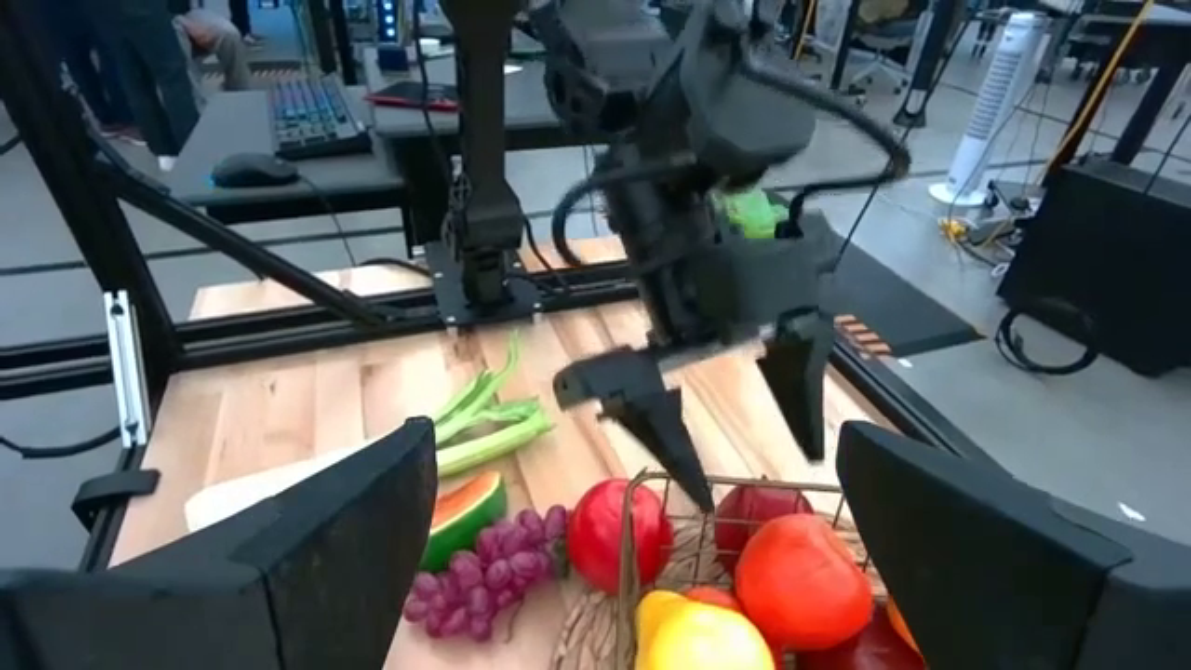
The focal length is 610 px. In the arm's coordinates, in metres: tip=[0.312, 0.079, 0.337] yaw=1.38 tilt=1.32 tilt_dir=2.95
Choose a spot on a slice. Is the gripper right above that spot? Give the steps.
Slice: at (469, 509)
Going straight down, the gripper lands: below the picture
Error right in the picture ≈ -0.103 m
Error up in the picture ≈ 0.232 m
Picture right, in the arm's axes = (cos(yaw), sin(yaw)) = (cos(1.38), sin(1.38)) = (0.190, 0.982)
Picture up, in the arm's axes = (-sin(yaw), cos(yaw)) = (-0.982, 0.190)
Move = error right * picture right + error up * picture up = -0.103 * (0.190, 0.982) + 0.232 * (-0.982, 0.190) = (-0.247, -0.057) m
Target = tip + move = (0.312, 0.079) + (-0.247, -0.057) = (0.065, 0.022) m
Length of the move = sqrt((-0.247)^2 + (-0.057)^2) = 0.253 m
Lined up (within 0.02 m)? 0.253 >= 0.02, so no
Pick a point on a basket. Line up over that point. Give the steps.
Basket: at (693, 568)
Going straight down, the gripper lands: below the picture
Error right in the picture ≈ 0.072 m
Error up in the picture ≈ 0.205 m
Picture right, in the arm's axes = (cos(yaw), sin(yaw)) = (cos(1.38), sin(1.38)) = (0.190, 0.982)
Picture up, in the arm's axes = (-sin(yaw), cos(yaw)) = (-0.982, 0.190)
Move = error right * picture right + error up * picture up = 0.072 * (0.190, 0.982) + 0.205 * (-0.982, 0.190) = (-0.188, 0.110) m
Target = tip + move = (0.312, 0.079) + (-0.188, 0.110) = (0.124, 0.189) m
Length of the move = sqrt((-0.188)^2 + 0.110^2) = 0.218 m
Lined up before the move (within 0.02 m)? 0.218 >= 0.02, so no
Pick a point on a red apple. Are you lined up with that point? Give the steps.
Red apple: at (750, 505)
Going straight down, the gripper lands: below the picture
Error right in the picture ≈ 0.108 m
Error up in the picture ≈ 0.210 m
Picture right, in the arm's axes = (cos(yaw), sin(yaw)) = (cos(1.38), sin(1.38)) = (0.190, 0.982)
Picture up, in the arm's axes = (-sin(yaw), cos(yaw)) = (-0.982, 0.190)
Move = error right * picture right + error up * picture up = 0.108 * (0.190, 0.982) + 0.210 * (-0.982, 0.190) = (-0.186, 0.146) m
Target = tip + move = (0.312, 0.079) + (-0.186, 0.146) = (0.126, 0.225) m
Length of the move = sqrt((-0.186)^2 + 0.146^2) = 0.236 m
Lined up (within 0.02 m)? 0.236 >= 0.02, so no
